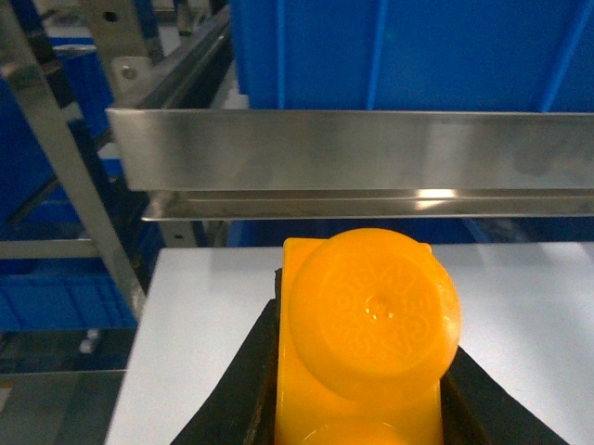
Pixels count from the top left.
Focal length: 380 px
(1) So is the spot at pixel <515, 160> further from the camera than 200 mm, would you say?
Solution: Yes.
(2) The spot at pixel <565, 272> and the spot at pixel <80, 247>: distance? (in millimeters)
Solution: Approximately 608 mm.
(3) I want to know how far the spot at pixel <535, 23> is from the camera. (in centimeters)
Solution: Approximately 25.3 cm.
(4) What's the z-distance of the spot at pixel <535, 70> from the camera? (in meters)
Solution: Approximately 0.271 m.
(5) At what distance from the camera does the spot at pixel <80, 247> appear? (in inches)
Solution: Approximately 20.4 in.
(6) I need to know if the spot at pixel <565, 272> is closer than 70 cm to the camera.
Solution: Yes.
